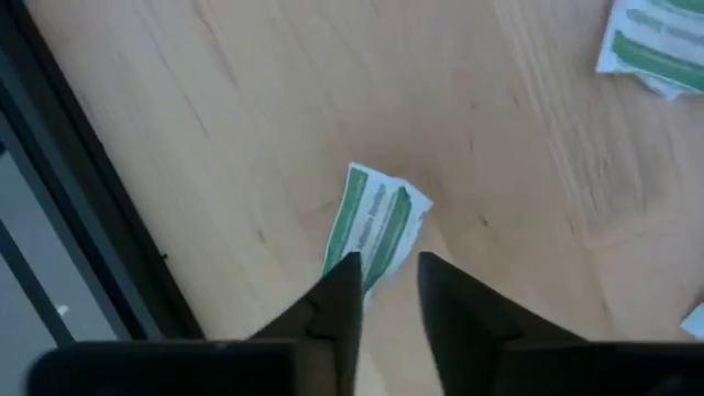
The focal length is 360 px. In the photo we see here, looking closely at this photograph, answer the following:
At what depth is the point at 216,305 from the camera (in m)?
0.152

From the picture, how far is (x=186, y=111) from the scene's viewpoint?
13.6 centimetres

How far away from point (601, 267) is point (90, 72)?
20.9 centimetres

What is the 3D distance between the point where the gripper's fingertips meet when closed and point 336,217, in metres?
0.036

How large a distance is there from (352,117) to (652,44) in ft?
0.328

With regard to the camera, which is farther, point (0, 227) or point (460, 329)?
point (0, 227)

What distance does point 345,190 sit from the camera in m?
0.135

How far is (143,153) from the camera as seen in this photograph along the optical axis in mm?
141

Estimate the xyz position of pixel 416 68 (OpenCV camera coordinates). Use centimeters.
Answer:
(2.2, -4.7, 12.5)

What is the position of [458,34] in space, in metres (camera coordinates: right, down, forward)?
(0.035, -0.057, 0.121)

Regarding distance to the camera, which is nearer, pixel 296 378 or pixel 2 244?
pixel 296 378

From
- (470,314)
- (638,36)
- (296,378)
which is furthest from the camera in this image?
(638,36)

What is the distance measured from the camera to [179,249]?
0.148 metres

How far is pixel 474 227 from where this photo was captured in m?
0.134

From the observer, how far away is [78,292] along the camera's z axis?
0.154 m

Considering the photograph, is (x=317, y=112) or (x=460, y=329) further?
(x=317, y=112)

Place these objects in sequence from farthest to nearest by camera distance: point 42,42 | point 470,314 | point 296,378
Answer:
point 42,42, point 470,314, point 296,378

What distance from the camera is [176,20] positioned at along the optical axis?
0.130 m

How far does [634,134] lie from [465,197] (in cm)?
6.1

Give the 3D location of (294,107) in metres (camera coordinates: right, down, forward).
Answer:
(-0.022, -0.035, 0.132)

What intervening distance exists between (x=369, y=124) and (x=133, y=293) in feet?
0.368

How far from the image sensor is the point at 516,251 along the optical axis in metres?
0.134

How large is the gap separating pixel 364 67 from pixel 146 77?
0.084m

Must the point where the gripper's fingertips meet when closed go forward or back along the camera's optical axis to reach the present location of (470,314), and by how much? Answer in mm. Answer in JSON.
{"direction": "back", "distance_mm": 42}

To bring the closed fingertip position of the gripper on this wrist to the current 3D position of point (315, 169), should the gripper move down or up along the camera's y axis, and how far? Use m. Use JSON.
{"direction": "up", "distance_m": 0.031}

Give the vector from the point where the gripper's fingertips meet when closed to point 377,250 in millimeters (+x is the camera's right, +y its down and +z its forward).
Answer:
(-1, 0, 27)

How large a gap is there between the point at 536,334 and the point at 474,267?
80 millimetres
